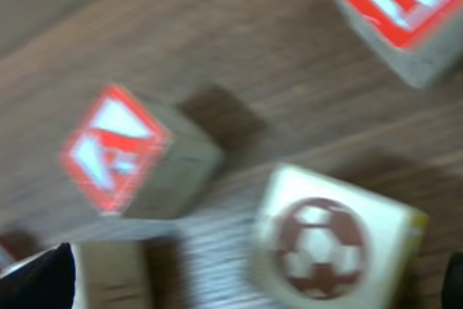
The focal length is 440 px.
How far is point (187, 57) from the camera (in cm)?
16.1
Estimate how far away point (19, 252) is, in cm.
17.5
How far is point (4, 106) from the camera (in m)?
0.204
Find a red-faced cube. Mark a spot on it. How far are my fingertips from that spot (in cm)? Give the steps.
Where the fingertips would meet: pixel (257, 273), depth ≈ 9.5 cm
Red-faced cube: pixel (141, 157), depth ≈ 12.0 cm
Ahead = object depth − fingertip depth = 12.0 − 9.5 = 2.5 cm
Right of the fingertips ≈ -3.2 cm
Down from the fingertips ≈ -2.2 cm
Distance = √(ahead² + right² + down²) = √(2.5² + (-3.2)² + (-2.2)²) = 4.6 cm
